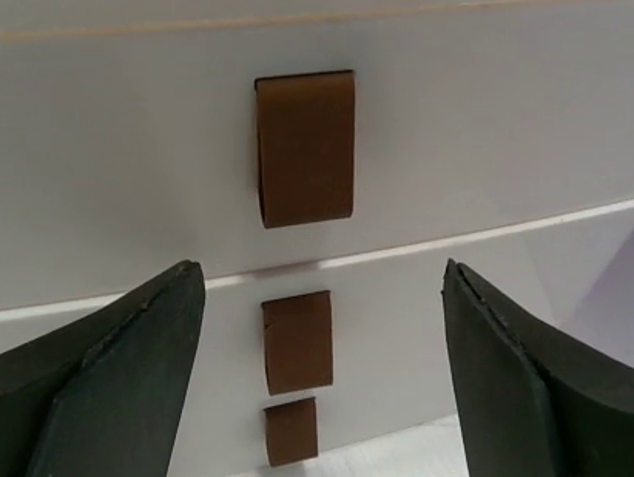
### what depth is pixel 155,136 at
4.8 in.

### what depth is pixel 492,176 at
6.4 in.

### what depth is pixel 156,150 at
4.9 in.

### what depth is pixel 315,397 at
9.2 in.

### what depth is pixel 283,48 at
4.5 in.

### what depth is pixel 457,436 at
11.6 in.

